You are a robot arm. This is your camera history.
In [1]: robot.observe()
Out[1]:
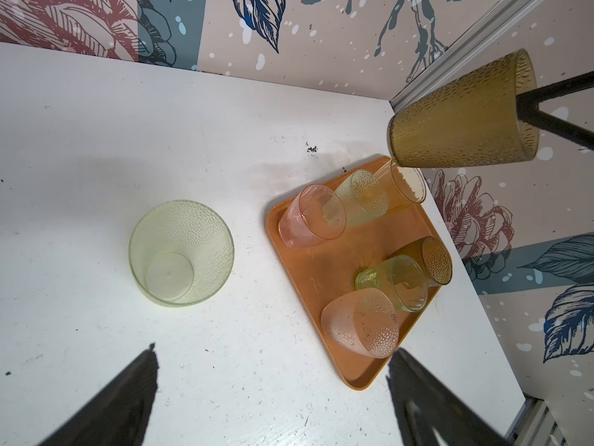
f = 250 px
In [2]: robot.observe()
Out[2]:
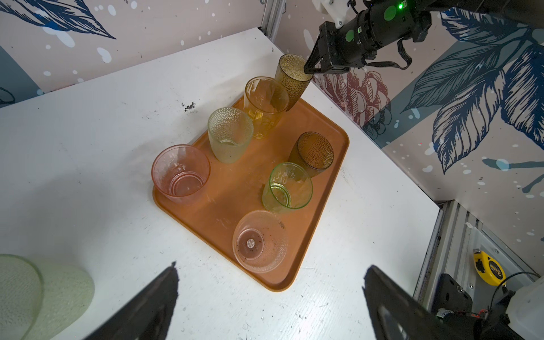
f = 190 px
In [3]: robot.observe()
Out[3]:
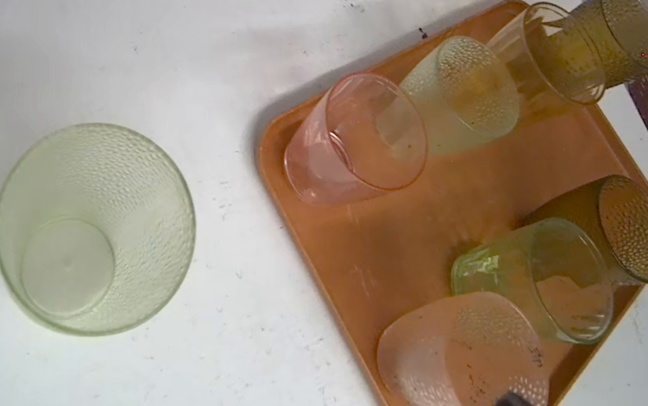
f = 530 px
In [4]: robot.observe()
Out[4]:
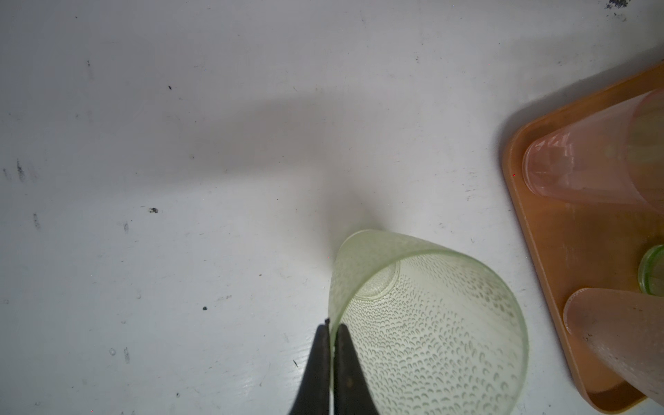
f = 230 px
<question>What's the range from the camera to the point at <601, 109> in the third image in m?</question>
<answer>about 0.585 m</answer>
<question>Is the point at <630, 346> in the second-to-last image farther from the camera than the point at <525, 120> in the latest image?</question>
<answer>yes</answer>
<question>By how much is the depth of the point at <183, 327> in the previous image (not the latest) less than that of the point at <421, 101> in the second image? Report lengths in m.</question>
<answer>0.128 m</answer>
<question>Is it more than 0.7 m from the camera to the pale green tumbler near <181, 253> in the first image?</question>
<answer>no</answer>
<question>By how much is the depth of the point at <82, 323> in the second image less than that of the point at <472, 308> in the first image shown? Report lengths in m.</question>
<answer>0.348 m</answer>
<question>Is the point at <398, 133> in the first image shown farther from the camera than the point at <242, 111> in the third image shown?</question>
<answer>no</answer>
